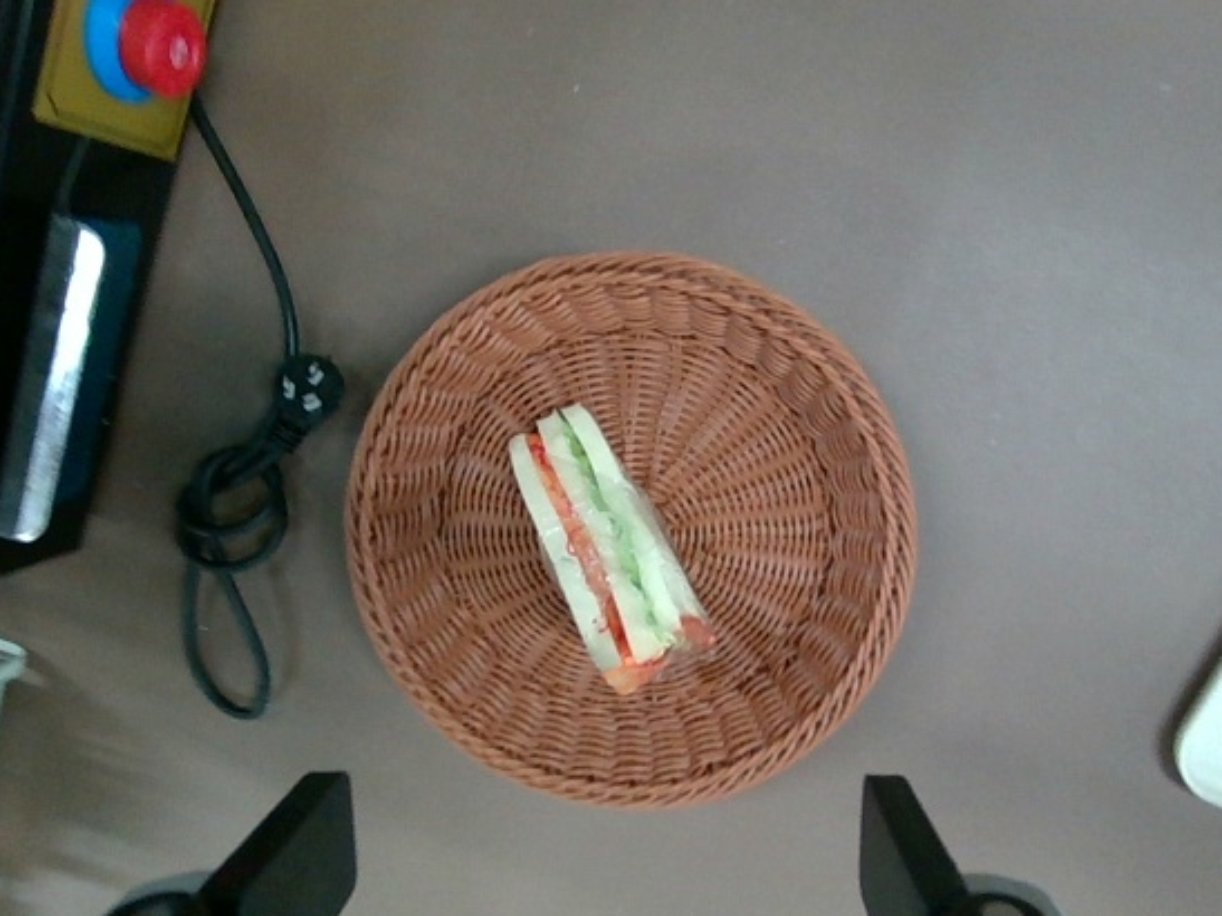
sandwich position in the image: (606, 550)
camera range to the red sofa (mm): Not found
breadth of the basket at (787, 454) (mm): 290
